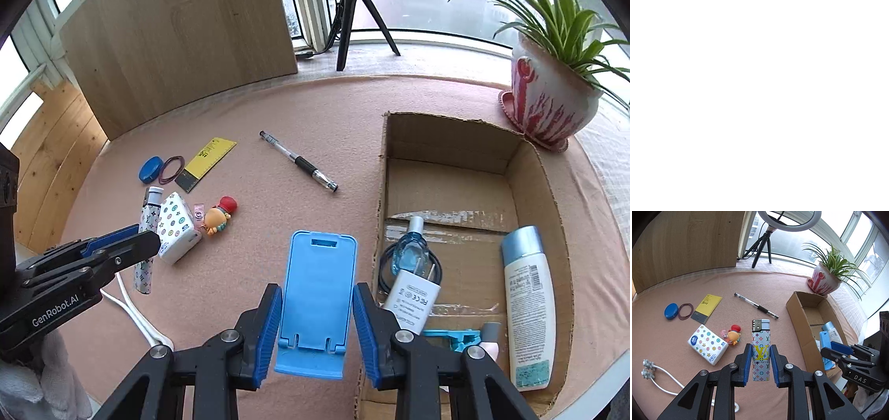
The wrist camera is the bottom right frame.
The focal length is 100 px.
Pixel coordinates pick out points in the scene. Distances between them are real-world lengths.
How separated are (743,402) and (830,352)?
0.620 ft

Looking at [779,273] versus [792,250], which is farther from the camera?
[792,250]

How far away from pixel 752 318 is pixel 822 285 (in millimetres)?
376

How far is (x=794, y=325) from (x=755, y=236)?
1.653 feet

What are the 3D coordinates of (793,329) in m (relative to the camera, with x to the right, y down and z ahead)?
(0.096, 0.026, 0.281)

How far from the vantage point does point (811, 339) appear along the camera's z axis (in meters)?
0.21

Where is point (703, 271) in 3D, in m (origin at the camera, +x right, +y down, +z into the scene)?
(-0.237, -0.200, 0.316)

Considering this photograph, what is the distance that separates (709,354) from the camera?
16.0 centimetres

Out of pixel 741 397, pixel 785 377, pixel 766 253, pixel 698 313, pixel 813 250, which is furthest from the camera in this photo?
pixel 766 253

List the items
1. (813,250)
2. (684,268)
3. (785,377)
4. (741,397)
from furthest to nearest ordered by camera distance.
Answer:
(813,250) > (684,268) > (741,397) > (785,377)

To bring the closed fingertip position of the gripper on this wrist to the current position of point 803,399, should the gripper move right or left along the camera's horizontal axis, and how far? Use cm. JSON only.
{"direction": "right", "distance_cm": 2.6}

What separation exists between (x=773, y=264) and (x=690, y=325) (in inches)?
19.82

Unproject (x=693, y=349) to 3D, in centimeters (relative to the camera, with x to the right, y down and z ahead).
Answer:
(-15.0, 6.5, 17.6)

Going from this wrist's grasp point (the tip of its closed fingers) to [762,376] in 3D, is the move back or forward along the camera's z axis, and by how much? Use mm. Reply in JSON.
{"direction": "back", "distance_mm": 22}

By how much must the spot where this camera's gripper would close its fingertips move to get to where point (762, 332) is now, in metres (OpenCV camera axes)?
(0.002, -0.020, -0.011)

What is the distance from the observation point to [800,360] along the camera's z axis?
0.23 m

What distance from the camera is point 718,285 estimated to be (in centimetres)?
29.2

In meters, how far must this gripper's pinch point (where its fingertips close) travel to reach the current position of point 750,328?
0.12

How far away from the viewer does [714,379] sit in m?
0.06

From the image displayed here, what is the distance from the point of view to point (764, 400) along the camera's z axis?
160 mm

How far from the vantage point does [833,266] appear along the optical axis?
0.969ft

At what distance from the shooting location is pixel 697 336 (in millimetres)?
168

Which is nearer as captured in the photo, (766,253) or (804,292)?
(804,292)

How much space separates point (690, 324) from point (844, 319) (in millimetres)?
696

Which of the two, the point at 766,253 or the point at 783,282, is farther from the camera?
the point at 766,253

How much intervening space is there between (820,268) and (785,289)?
22.0 centimetres

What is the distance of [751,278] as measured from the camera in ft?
1.16
